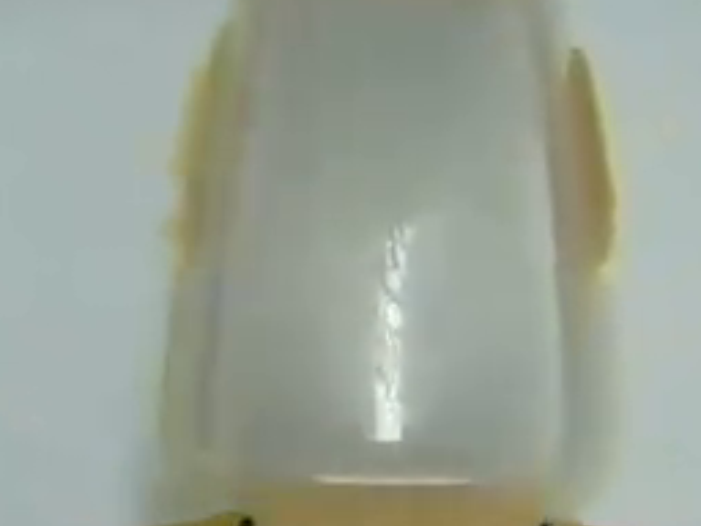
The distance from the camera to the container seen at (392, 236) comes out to 16 centimetres.
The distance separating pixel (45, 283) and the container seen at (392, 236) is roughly 10 centimetres.
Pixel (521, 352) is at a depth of 14 centimetres.
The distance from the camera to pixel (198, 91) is 17 centimetres.
